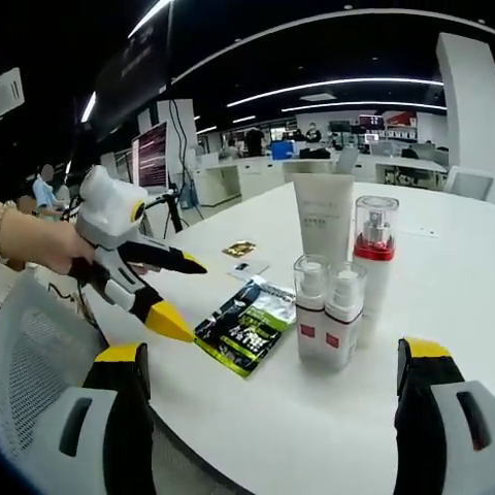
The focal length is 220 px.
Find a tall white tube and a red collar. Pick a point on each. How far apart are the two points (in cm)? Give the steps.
Tall white tube: at (322, 217), depth ≈ 20.2 cm
Red collar: at (373, 253), depth ≈ 17.5 cm
Offset across the image ≈ 5.3 cm
Depth offset = 20.2 - 17.5 = 2.7 cm
Straight-line distance = √(offset across the image² + depth offset²) = √(5.3² + 2.7²) = 5.9 cm
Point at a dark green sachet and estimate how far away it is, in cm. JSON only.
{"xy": [250, 325], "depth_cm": 28.2}
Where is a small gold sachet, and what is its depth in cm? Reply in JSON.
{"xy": [238, 249], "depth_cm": 51.1}
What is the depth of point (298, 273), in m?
0.183
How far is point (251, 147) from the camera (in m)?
4.118
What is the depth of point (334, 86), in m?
4.135
